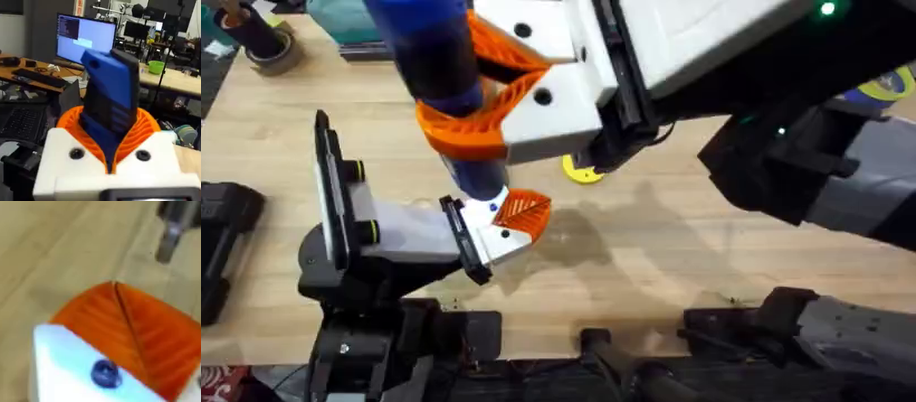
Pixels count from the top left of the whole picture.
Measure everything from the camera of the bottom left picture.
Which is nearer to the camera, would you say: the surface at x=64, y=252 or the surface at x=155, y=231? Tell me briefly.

The surface at x=64, y=252, it seems.

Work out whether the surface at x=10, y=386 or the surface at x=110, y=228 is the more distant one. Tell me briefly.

Probably the surface at x=110, y=228.

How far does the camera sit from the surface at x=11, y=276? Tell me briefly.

Depth: 46.1 cm.

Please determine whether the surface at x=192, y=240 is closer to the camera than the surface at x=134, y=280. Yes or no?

no

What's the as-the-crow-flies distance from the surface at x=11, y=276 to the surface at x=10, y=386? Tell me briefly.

Looks like 15.6 cm.

